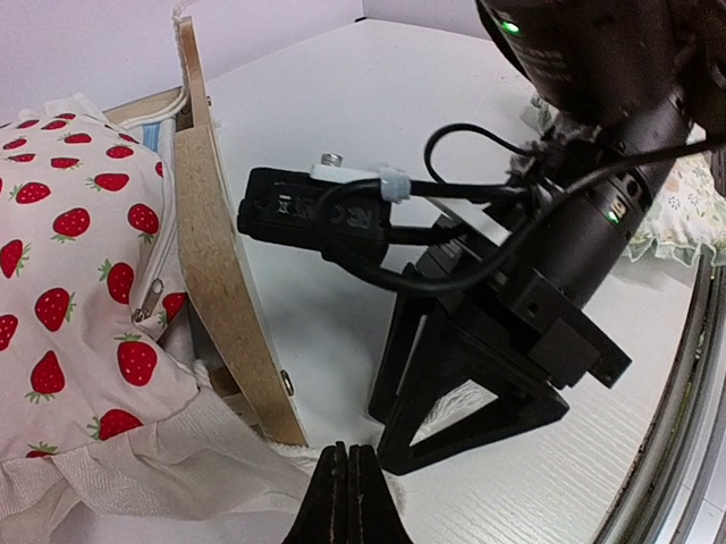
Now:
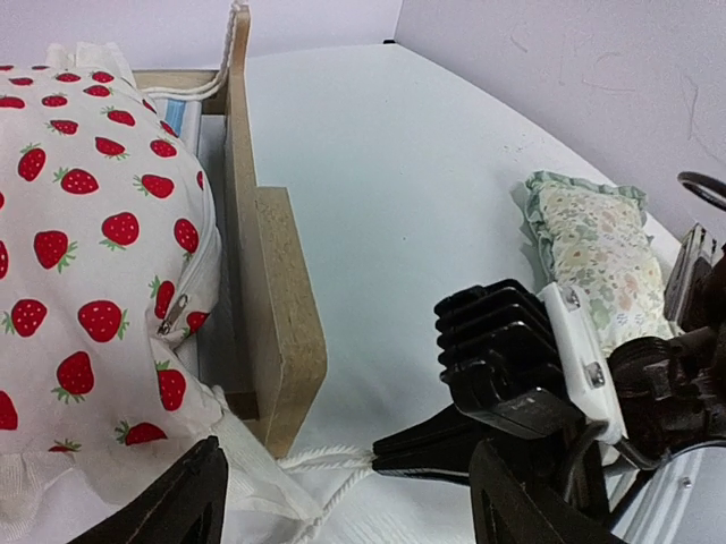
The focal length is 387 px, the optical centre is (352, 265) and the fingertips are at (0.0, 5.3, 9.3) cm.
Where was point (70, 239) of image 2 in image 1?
[25, 243]
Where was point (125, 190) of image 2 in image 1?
[77, 191]
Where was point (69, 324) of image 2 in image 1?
[32, 324]
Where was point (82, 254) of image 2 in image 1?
[35, 253]
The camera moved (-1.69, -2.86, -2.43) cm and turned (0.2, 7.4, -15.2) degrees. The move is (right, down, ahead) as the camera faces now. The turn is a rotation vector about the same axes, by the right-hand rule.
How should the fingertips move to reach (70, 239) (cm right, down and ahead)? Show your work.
Match in image 1: (25, 243)
Lens distortion: too large to triangulate
Estimated depth ≈ 11.6 cm
Right of the camera ≈ -10.3 cm
Down from the camera ≈ -0.9 cm
From the fingertips = (right, down, depth) - fingertips = (-10.3, -0.9, 11.6) - (0.0, 5.3, 9.3) = (-10.3, -6.2, 2.3) cm
Would closing now pinch that exact spot? no
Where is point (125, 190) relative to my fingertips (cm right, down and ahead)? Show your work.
Match in image 1: (77, 191)
Lens distortion: too large to triangulate
Estimated depth ≈ 14.2 cm
Right of the camera ≈ -9.6 cm
Down from the camera ≈ -3.1 cm
From the fingertips = (right, down, depth) - fingertips = (-9.6, -3.1, 14.2) - (0.0, 5.3, 9.3) = (-9.6, -8.4, 4.9) cm
Would closing now pinch that exact spot? no
